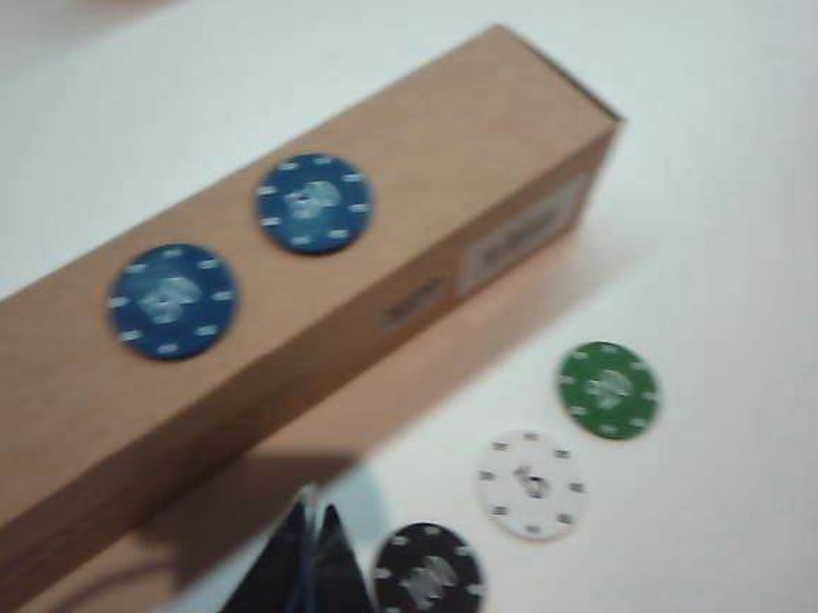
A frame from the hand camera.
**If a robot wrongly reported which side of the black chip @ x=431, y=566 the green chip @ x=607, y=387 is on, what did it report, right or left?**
left

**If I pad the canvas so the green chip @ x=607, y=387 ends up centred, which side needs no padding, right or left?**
left

